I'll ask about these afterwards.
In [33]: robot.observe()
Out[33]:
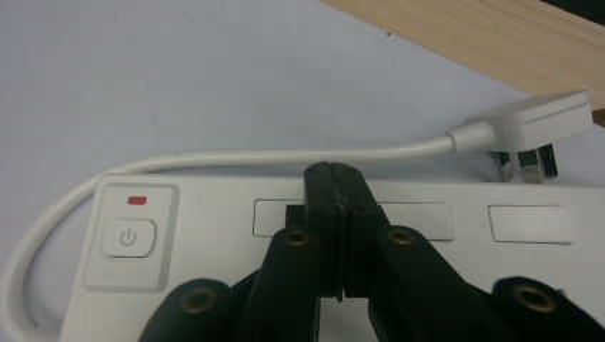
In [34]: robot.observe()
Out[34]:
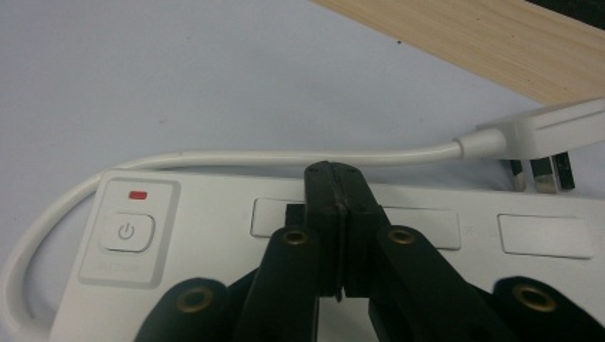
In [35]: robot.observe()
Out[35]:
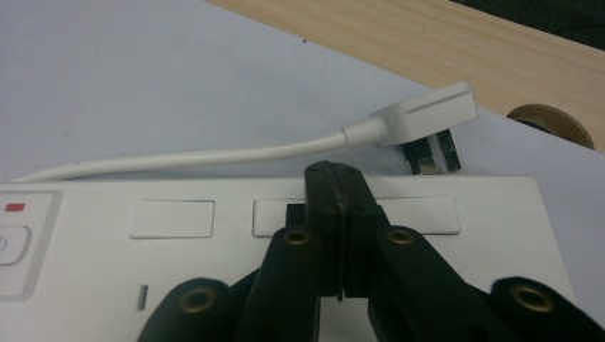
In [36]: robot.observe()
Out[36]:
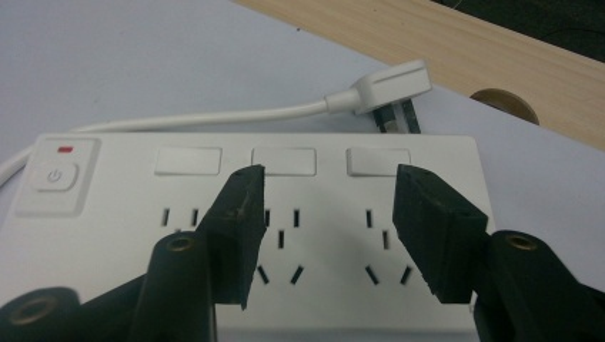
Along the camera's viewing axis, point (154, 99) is 18.9 centimetres out.
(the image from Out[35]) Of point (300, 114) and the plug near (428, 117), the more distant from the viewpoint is point (300, 114).
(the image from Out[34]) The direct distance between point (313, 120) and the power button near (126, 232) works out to 9.6 centimetres.
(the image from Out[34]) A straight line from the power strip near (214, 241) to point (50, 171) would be 10.3 centimetres long.
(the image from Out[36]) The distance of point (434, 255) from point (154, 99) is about 17.9 centimetres.
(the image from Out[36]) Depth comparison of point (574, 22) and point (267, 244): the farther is point (574, 22).
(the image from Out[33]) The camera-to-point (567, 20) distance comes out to 20.8 centimetres.
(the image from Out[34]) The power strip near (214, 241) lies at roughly 11.1 centimetres from the camera.
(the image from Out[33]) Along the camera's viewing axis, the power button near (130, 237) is 11.1 centimetres out.
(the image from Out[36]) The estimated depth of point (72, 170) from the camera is 14.1 centimetres.
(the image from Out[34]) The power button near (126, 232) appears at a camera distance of 11.1 centimetres.
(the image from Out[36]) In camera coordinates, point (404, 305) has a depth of 12.1 centimetres.
